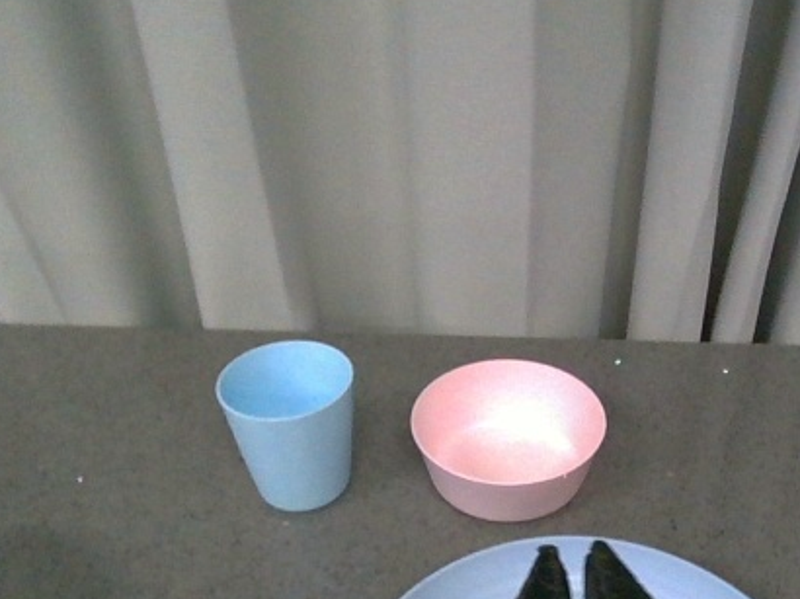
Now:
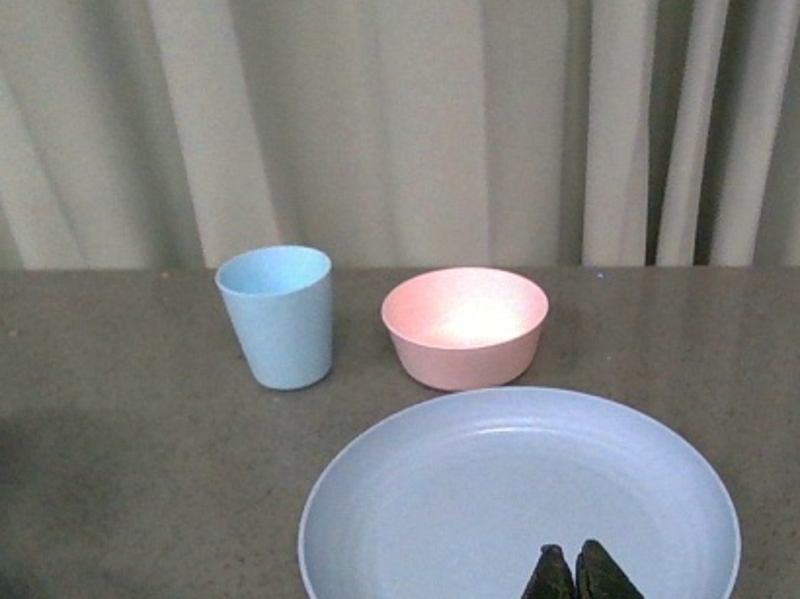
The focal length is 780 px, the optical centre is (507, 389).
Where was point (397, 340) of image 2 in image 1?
[430, 464]
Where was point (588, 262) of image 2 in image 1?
[637, 334]
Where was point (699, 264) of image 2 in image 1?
[761, 340]
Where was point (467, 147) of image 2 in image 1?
[508, 210]
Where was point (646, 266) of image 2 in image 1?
[703, 342]
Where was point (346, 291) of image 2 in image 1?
[363, 369]
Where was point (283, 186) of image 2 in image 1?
[295, 244]
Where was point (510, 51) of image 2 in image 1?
[564, 105]
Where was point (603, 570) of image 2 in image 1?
on the gripper
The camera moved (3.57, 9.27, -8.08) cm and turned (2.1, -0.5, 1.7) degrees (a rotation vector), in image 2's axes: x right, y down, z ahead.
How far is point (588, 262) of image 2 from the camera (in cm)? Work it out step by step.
Same point in image 1: (637, 334)
Lens distortion: small
Without the rotation = (637, 334) rotated by (-2.1, 0.5, -1.7) degrees = (642, 359)
Shift in y = 359 − 262 = 97 px
Pixels from centre = 359 − 389 = -30 px
Depth = (focal length × move down − pixels from centre × move ahead) / shift = (780 × 9.27 − (-30) × (-8.08)) / 97 = (7230.6 − 242.4) / 97 = 6988.2 / 97 = 72.0 cm
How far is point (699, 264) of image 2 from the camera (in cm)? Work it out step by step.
Same point in image 1: (761, 340)
Lens distortion: small
Without the rotation = (761, 340) rotated by (-2.1, 0.5, -1.7) degrees = (767, 361)
Shift in y = 361 − 264 = 97 px
Pixels from centre = 361 − 389 = -28 px
Depth = (focal length × move down − pixels from centre × move ahead) / shift = (780 × 9.27 − (-28) × (-8.08)) / 97 = (7230.6 − 226.24) / 97 = 7004.36 / 97 = 72.2 cm
